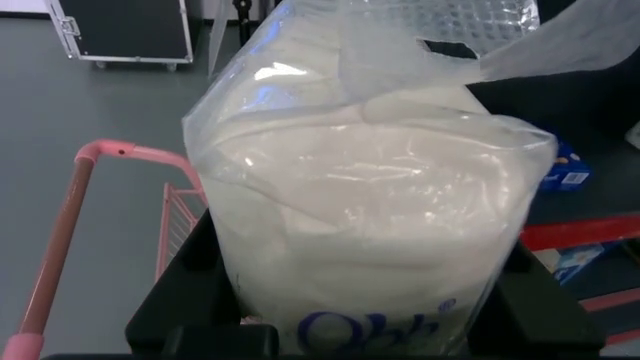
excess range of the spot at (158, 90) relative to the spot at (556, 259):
1.45 m
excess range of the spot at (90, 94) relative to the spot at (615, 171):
1.44 m
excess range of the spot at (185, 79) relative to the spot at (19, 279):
1.09 m
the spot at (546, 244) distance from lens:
0.52 m
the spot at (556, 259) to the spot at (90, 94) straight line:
2.54 m
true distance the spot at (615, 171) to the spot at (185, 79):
2.42 m
